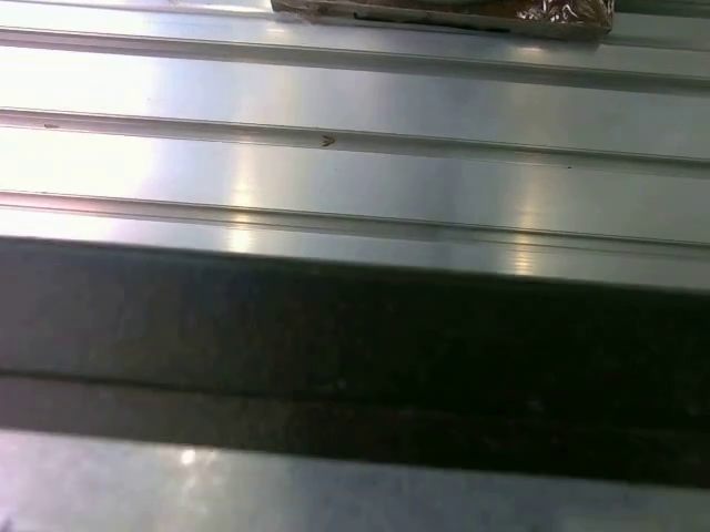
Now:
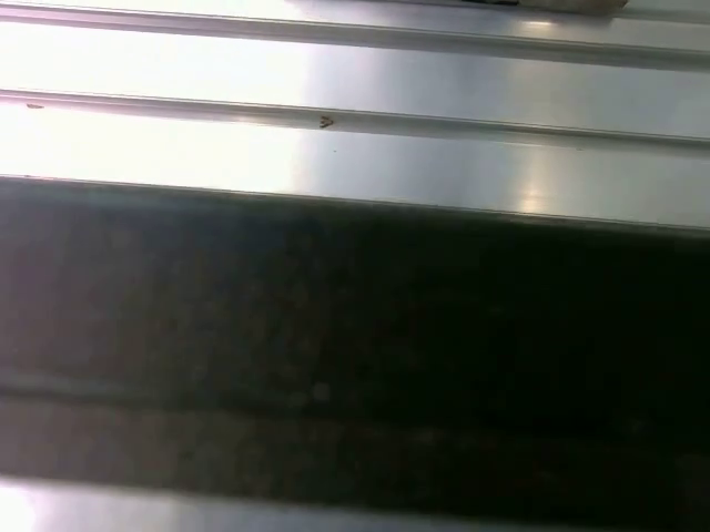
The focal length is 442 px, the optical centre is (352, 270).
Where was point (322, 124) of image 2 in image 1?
[324, 143]
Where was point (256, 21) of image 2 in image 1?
[261, 46]
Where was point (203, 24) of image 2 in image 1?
[210, 49]
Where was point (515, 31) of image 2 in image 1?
[508, 56]
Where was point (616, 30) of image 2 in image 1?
[602, 55]
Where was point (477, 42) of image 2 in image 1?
[472, 67]
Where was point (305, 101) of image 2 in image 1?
[307, 122]
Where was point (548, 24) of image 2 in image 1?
[539, 50]
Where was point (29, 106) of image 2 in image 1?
[46, 126]
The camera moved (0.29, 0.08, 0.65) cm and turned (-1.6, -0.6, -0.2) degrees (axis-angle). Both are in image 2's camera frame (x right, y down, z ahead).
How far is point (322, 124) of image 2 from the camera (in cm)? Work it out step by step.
Same point in image 1: (324, 143)
Lens distortion: small
Without the rotation = (324, 143) rotated by (1.6, 0.6, 0.2) degrees = (329, 130)
Parallax in x = 329 - 322 = 7 px, too small to triangulate
Depth ≈ 20.0 cm
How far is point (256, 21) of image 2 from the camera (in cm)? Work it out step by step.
Same point in image 1: (261, 46)
Lens distortion: small
Without the rotation = (261, 46) rotated by (1.6, 0.6, 0.2) degrees = (265, 30)
Parallax in x = 265 - 256 = 9 px, too small to triangulate
Depth ≈ 19.8 cm
